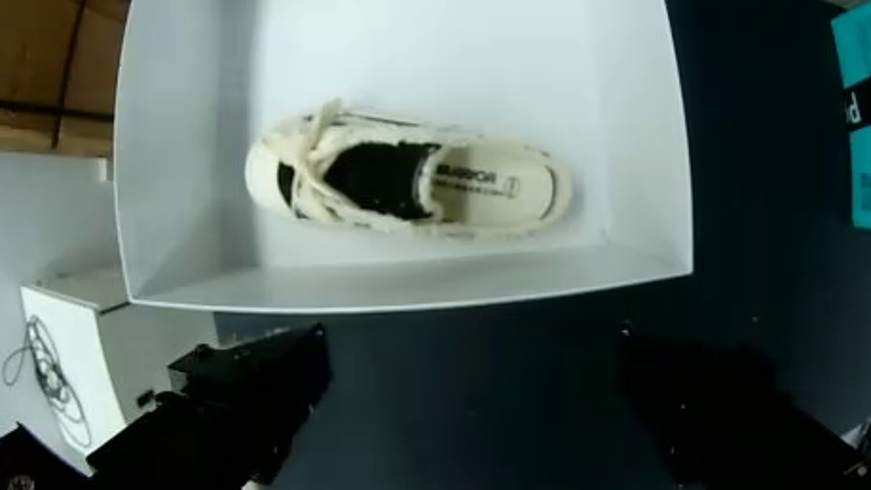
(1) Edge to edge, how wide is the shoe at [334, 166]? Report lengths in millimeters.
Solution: I'd estimate 72 mm.
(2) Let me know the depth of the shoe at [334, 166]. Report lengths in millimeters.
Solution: Around 288 mm.
